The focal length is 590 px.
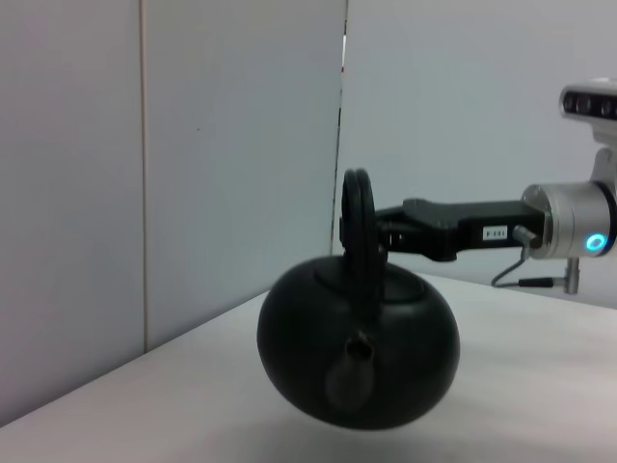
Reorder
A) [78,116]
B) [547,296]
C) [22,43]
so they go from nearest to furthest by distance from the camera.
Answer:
[22,43] → [78,116] → [547,296]

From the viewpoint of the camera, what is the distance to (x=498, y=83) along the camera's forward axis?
2.519 feet

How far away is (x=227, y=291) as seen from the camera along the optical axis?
67.3cm

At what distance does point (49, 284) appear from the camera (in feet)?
1.503

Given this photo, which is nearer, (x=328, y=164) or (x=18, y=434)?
(x=18, y=434)

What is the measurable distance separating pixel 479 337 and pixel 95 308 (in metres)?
0.391

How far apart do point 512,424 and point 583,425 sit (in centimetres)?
5.7

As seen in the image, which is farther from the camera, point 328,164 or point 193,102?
point 328,164

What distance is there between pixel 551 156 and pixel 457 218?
40.9 cm

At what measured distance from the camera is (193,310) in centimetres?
62.3

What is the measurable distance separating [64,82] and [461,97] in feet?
1.739

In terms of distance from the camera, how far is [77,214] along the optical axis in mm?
469

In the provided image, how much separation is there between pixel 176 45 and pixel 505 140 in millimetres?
453

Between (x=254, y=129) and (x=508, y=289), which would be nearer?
(x=254, y=129)

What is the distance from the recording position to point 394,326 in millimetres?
340

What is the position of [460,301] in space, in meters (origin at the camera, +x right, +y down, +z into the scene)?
(0.200, 0.085, 0.744)

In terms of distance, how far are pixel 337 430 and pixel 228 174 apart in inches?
12.11

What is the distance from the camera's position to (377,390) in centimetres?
33.3

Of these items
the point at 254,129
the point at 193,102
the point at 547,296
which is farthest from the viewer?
the point at 547,296

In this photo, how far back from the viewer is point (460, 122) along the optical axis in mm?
797

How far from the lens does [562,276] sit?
77.6cm

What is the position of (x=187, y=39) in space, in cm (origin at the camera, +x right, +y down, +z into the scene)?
(-10.6, -18.1, 54.8)

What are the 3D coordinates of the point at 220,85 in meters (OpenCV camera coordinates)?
(-0.083, -0.152, 0.601)
